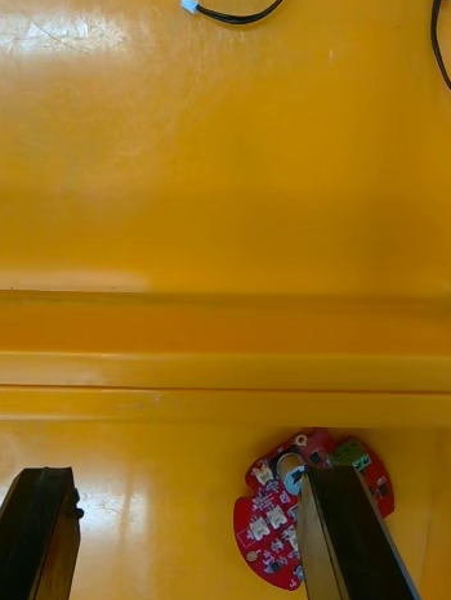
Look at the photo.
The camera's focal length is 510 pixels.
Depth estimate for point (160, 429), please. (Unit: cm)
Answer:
roughly 28 centimeters
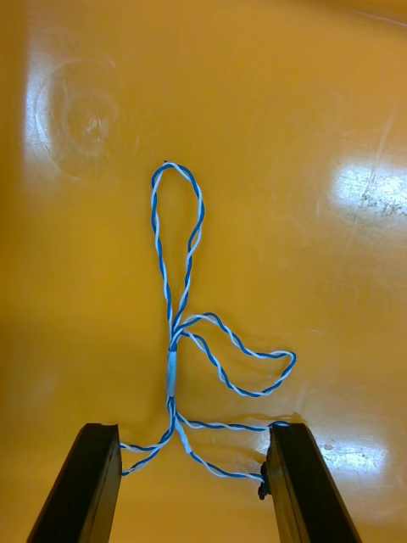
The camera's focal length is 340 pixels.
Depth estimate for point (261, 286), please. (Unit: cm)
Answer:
roughly 14 centimeters
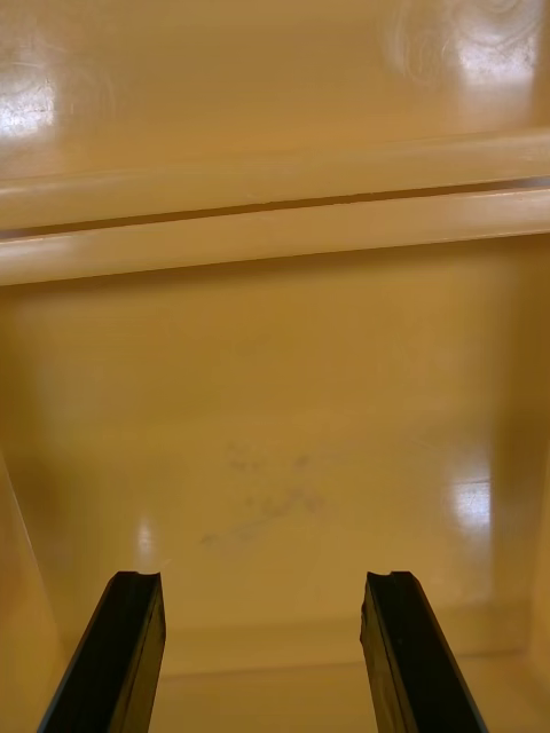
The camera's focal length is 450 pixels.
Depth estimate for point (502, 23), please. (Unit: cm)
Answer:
roughly 19 centimeters
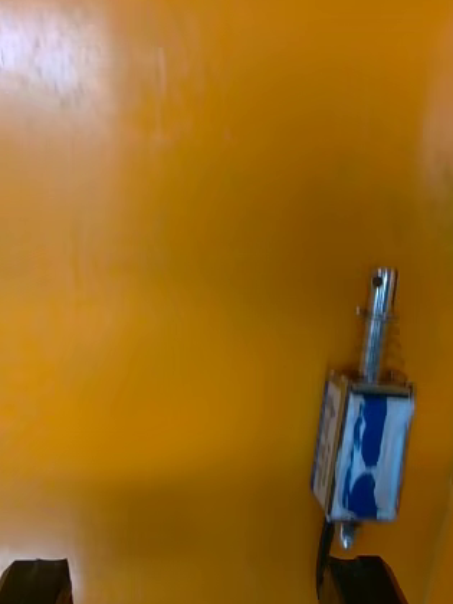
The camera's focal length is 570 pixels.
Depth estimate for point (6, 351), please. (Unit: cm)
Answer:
roughly 12 centimeters
